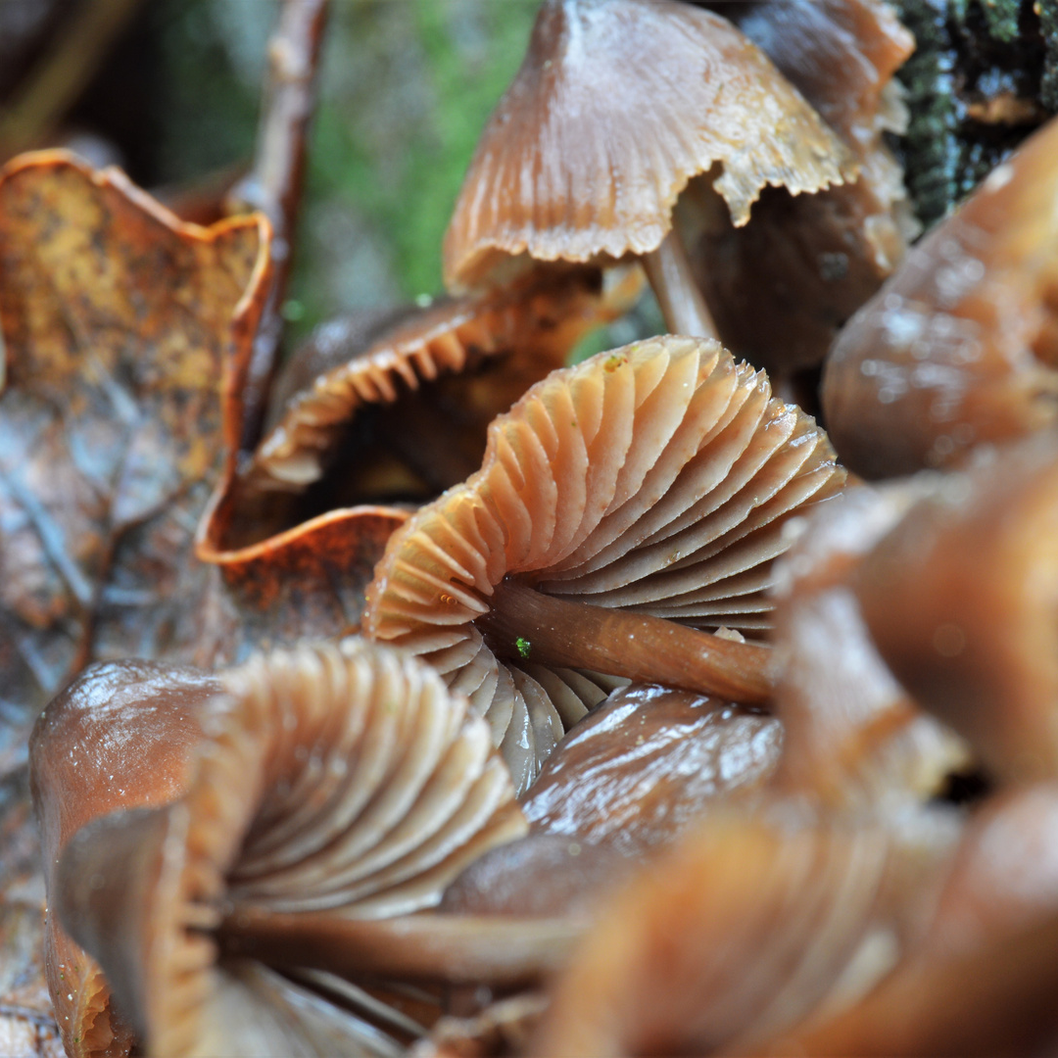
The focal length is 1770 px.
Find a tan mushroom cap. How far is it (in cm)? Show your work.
Pixel: (602, 522)
Endpoints: (412, 651), (780, 403)
Size in the image = √((780 − 412)² + (651 − 403)²) = 444 px
Real size ≈ 3.1 cm
Distance = focal length × real size / size in the image = 1770 × 3.1 / 444 = 12.4 cm
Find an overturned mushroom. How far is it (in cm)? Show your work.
Pixel: (304, 859)
Endpoints: (113, 988), (485, 731)
Size in the image = √((485 − 113)² + (988 − 731)²) = 452 px
Real size ≈ 2.5 cm
Distance = focal length × real size / size in the image = 1770 × 2.5 / 452 = 9.8 cm
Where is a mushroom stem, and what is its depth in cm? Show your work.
Pixel: (406, 943)
Endpoints: (217, 937), (568, 950)
Size in the image = √((568 − 217)² + (950 − 937)²) = 351 px
Real size ≈ 1.9 cm
Distance = focal length × real size / size in the image = 1770 × 1.9 / 351 = 9.6 cm
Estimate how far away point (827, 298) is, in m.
0.151
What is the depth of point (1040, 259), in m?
0.093
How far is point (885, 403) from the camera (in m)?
0.098
